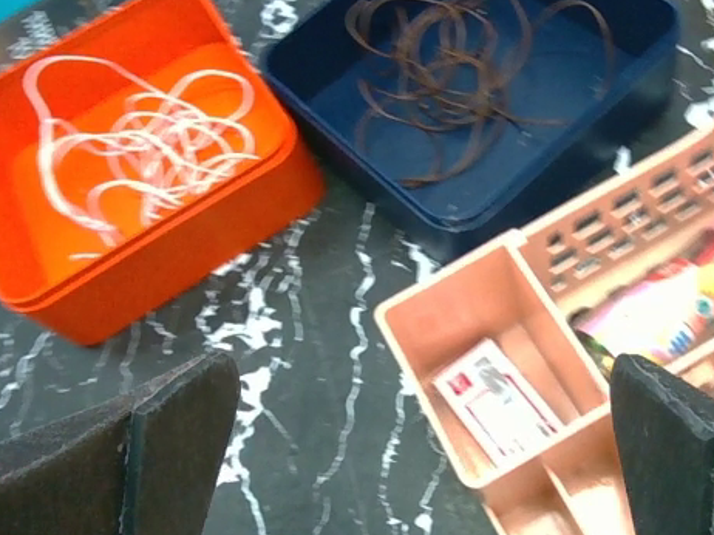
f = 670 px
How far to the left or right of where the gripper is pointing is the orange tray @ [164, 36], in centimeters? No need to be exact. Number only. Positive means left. +19
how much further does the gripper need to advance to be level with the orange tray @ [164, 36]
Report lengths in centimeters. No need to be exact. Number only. 36
